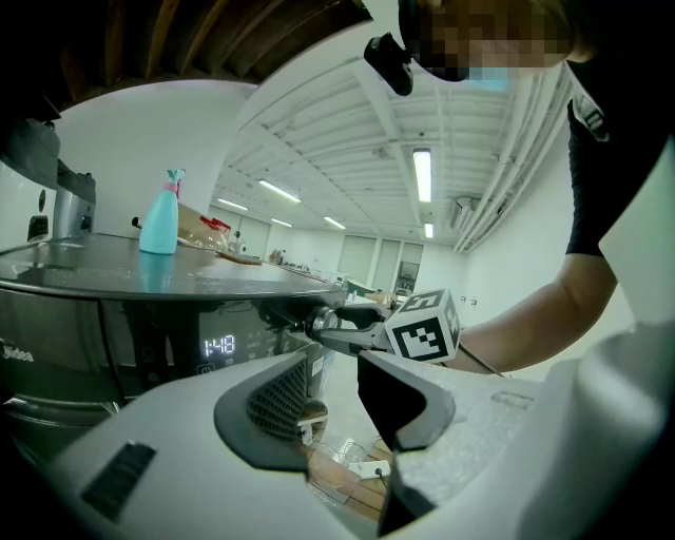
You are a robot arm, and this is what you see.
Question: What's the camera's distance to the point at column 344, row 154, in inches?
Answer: Around 89.5 in

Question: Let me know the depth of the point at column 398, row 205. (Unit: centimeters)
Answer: Around 356.8 cm

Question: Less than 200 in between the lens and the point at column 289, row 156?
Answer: Yes

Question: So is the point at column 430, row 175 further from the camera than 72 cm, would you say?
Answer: Yes

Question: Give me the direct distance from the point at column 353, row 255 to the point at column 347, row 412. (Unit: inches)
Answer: Around 176.9 in

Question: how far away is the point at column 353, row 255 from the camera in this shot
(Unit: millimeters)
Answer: Around 5207 mm

